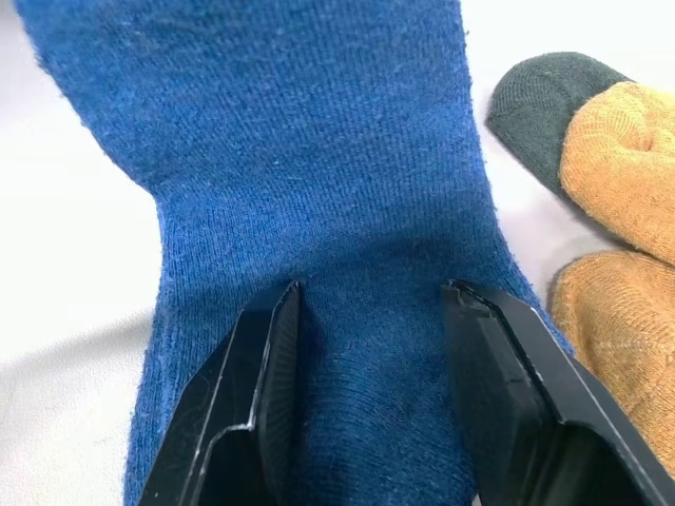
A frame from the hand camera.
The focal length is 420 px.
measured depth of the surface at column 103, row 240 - 11 cm
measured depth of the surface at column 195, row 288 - 10 cm
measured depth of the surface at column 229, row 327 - 10 cm
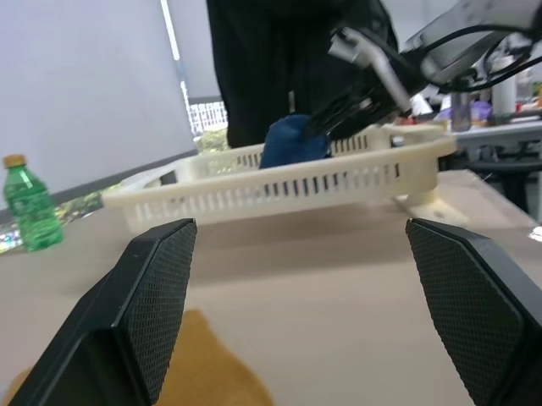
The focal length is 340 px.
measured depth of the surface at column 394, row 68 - 33 cm
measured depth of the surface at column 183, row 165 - 54 cm
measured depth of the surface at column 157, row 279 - 7 cm
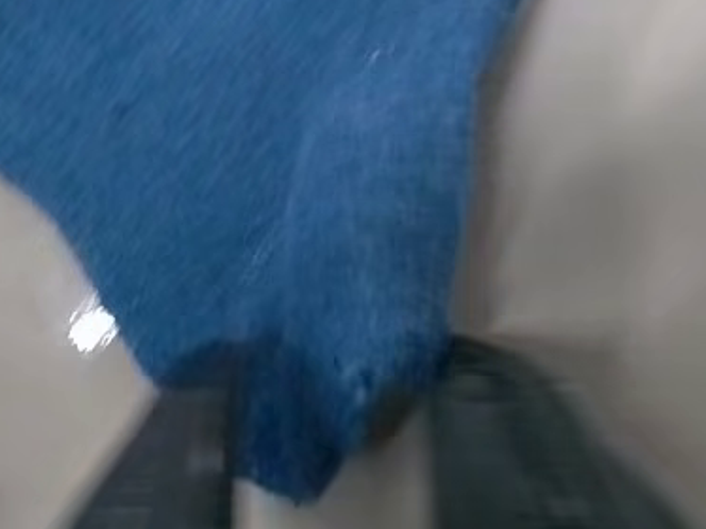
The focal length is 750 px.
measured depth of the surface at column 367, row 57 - 11 cm
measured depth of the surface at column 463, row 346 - 9 cm
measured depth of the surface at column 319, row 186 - 10 cm
